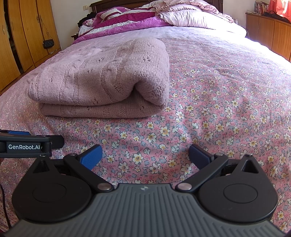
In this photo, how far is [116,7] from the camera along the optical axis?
4.875ft

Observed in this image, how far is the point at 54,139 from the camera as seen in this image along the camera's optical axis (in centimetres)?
15.1

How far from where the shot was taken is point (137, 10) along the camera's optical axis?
4.765ft

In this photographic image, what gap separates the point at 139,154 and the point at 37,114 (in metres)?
0.231

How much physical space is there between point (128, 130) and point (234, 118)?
152 mm

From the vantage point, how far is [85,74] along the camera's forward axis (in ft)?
0.591

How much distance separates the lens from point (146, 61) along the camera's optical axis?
6.71 inches

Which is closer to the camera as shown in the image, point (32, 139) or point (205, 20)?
point (32, 139)

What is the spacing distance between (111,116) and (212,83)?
0.620ft

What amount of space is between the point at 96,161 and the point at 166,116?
11.2cm

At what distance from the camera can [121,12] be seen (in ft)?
4.910

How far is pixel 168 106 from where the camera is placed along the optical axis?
0.199m

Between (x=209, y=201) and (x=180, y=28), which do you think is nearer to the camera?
(x=209, y=201)

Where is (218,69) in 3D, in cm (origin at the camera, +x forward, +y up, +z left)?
(28.1, 10.8, -17.8)

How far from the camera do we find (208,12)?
1021 millimetres

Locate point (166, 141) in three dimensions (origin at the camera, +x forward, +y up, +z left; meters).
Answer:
(0.163, -0.034, -0.026)
